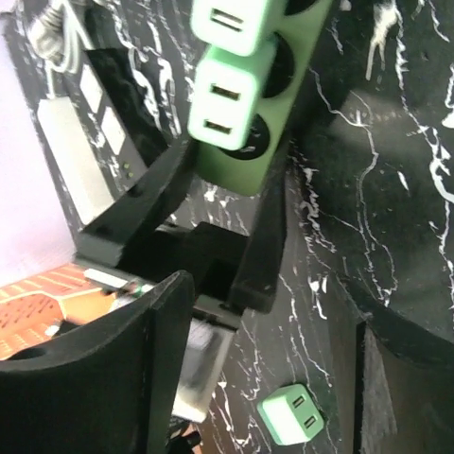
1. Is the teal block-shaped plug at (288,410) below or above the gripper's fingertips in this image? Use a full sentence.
The teal block-shaped plug at (288,410) appears below the gripper's fingertips in the image.
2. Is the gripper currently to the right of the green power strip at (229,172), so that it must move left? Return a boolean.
True
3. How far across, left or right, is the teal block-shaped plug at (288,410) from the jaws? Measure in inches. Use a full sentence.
The off-center distance of the teal block-shaped plug at (288,410) from the gripper centerline is 0.6 in right.
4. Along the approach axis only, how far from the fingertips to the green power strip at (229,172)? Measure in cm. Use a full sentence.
Ignoring sideways offset, the green power strip at (229,172) is ahead of the fingertips along the approach axis by 11.5 cm.
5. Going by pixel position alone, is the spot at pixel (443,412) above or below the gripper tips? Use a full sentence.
The spot at pixel (443,412) appears below the gripper tips in the shot.
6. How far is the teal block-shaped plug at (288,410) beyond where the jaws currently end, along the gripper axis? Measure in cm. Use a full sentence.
For the fingertips to be even with the teal block-shaped plug at (288,410), the arm must advance 1.7 cm.
